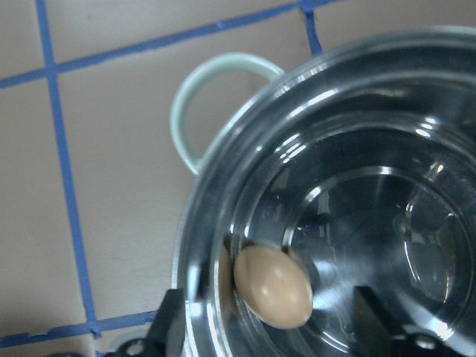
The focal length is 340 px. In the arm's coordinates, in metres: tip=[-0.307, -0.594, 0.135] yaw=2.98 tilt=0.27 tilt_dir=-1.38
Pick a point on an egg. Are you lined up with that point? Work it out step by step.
Egg: pixel (273, 285)
Going straight down, the gripper lands at: (269, 283)
Gap right in the image ≈ 0.002 m
Gap up in the image ≈ -0.003 m
Image right, in the arm's axes = (cos(yaw), sin(yaw)) = (cos(2.98), sin(2.98)) = (-0.987, 0.161)
Image up, in the arm's axes = (-sin(yaw), cos(yaw)) = (-0.161, -0.987)
Move = gap right × image right + gap up × image up = 0.002 × (-0.987, 0.161) + (-0.003) × (-0.161, -0.987) = (-0.001, 0.003) m
Goal = tip + move = (-0.307, -0.594) + (-0.001, 0.003) = (-0.308, -0.591) m
Length of the move = √((-0.001)² + 0.003²) = 0.003 m
Lined up (within 0.02 m)? 0.003 < 0.02, so yes
